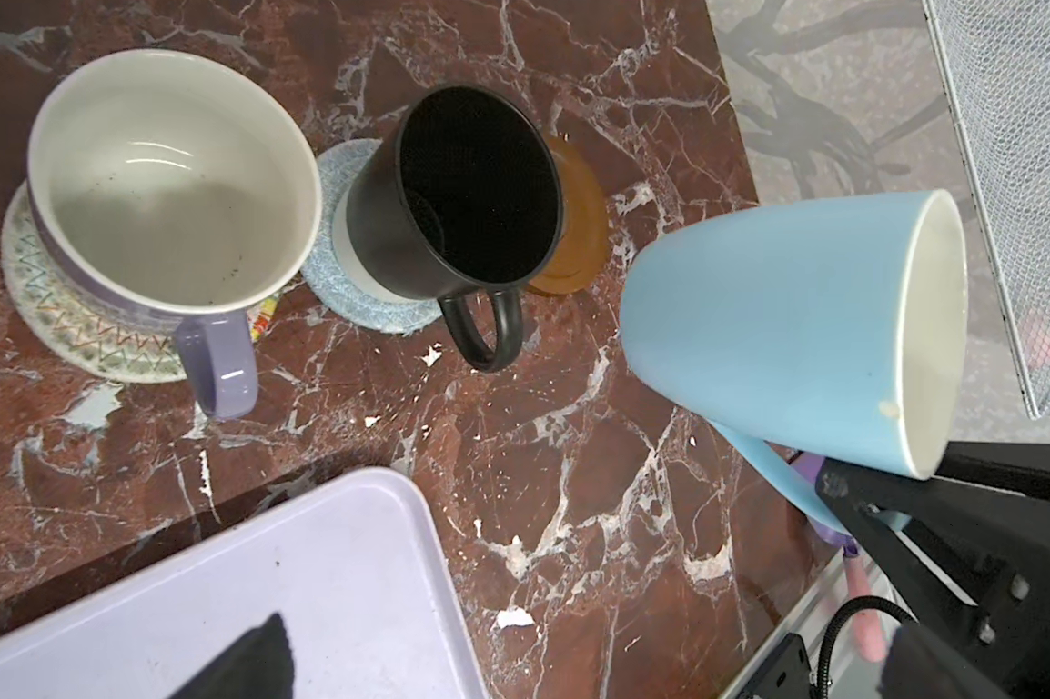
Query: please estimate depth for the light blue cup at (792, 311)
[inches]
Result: Approximately 7.3 in
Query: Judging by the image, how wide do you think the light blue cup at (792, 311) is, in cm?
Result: Approximately 11.5 cm
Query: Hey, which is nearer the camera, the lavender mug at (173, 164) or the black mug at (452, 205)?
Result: The lavender mug
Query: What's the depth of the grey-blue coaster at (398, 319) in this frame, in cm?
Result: Approximately 34.9 cm
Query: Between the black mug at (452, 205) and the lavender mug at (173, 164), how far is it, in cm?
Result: Approximately 13.4 cm
